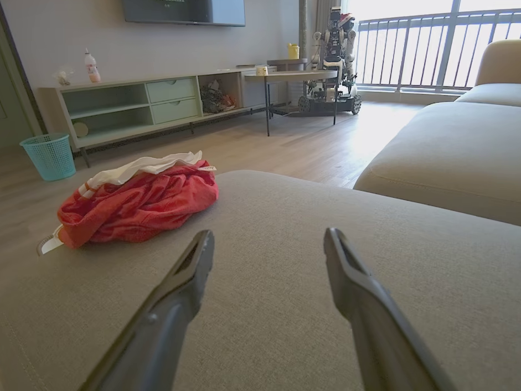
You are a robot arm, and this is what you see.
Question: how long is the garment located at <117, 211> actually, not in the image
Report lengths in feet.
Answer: 0.7 ft

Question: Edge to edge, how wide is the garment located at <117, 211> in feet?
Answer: 0.3 ft

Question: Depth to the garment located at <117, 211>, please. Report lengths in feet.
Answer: 1.1 ft

